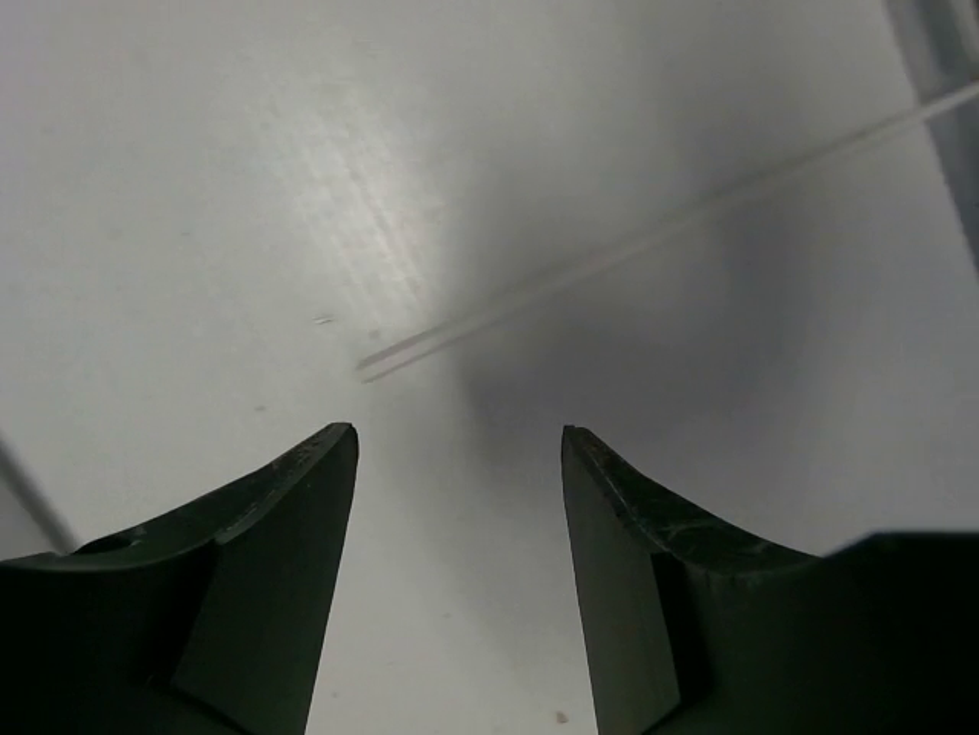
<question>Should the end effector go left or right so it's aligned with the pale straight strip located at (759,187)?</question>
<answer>Right for the pale straight strip located at (759,187).</answer>
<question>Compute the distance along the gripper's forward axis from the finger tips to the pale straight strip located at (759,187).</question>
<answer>9 cm.</answer>
